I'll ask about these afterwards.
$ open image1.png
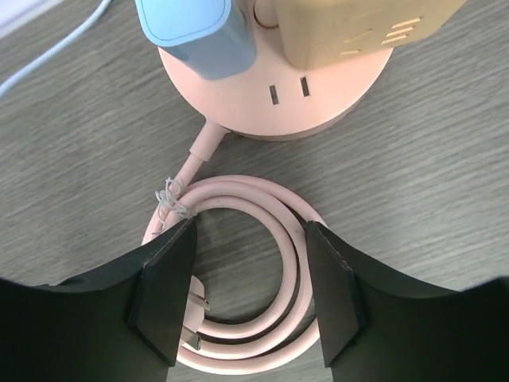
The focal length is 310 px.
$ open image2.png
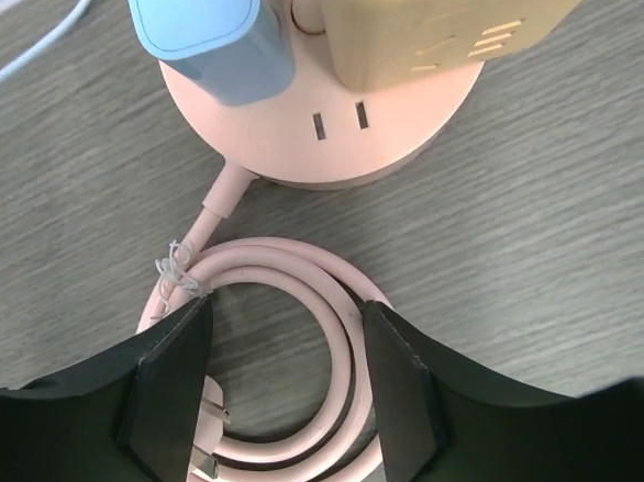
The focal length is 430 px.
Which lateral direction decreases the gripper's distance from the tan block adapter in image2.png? right
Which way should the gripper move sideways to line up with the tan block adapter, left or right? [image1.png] right
